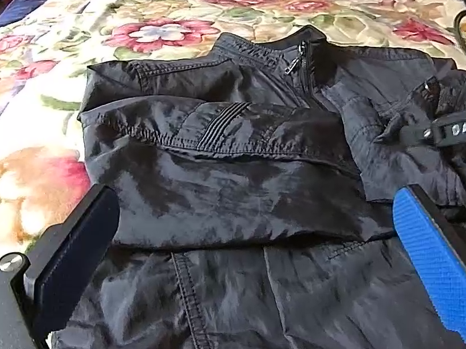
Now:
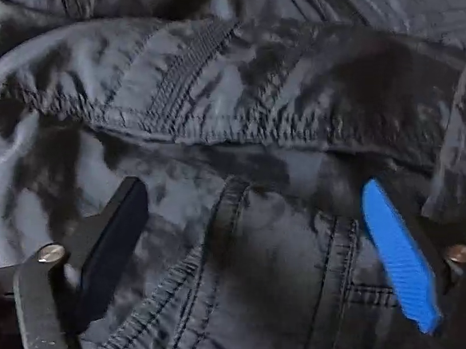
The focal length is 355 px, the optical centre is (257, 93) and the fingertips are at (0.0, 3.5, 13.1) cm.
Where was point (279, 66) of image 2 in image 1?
[272, 123]
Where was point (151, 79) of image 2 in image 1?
[201, 125]
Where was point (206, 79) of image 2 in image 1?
[232, 126]
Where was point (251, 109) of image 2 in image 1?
[257, 140]
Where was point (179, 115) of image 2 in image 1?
[217, 143]
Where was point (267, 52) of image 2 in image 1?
[266, 117]
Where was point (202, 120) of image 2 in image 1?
[230, 145]
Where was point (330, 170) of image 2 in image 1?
[300, 170]
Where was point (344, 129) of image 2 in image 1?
[308, 151]
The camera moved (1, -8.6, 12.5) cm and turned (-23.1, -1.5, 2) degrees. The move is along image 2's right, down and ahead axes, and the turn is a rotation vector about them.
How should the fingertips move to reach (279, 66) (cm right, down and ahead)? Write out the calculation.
Same point in image 1: (272, 123)
Lens distortion: small
Without the rotation = (272, 123) rotated by (23.1, 1.5, -2) degrees = (281, -25)
Parallax in y = -25 − 66 = -91 px
Pixels from centre = -25 − 93 = -118 px
Depth = (focal length × move down − pixels from centre × move ahead) ÷ parallax = (355 × (-8.6) − (-118) × 12.5) ÷ (-91) = (-3053 − (-1475)) ÷ (-91) = -1578 ÷ (-91) = 17.3 cm
Right of the camera = (x − centre x) × depth ÷ focal length = (279 − 257) × 17.3 ÷ 355 = 1.1 cm
Down from the camera = (y − centre y) × depth ÷ focal length = (66 − 93) × 17.3 ÷ 355 = -1.3 cm
From the fingertips = (right, down, depth) − fingertips = (1.1, -1.3, 17.3) − (0.0, 3.5, 13.1) = (1.1, -4.8, 4.2) cm
Is that point where the fingertips would close? no
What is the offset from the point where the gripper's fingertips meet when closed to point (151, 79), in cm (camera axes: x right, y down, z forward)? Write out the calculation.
Same point in image 1: (201, 125)
Lens distortion: small
Without the rotation = (201, 125) rotated by (23.1, 1.5, -2) degrees = (207, -20)
Parallax in y = -20 − 79 = -99 px
Pixels from centre = -20 − 93 = -113 px
Depth = (focal length × move down − pixels from centre × move ahead) ÷ parallax = (355 × (-8.6) − (-113) × 12.5) ÷ (-99) = (-3053 − (-1412.5)) ÷ (-99) = -1640.5 ÷ (-99) = 16.6 cm
Right of the camera ≈ -5.1 cm
Down from the camera ≈ -0.7 cm
From the fingertips = (right, down, depth) − fingertips = (-5.1, -0.7, 16.6) − (0.0, 3.5, 13.1) = (-5.1, -4.2, 3.5) cm
Is that point where the fingertips would close? no
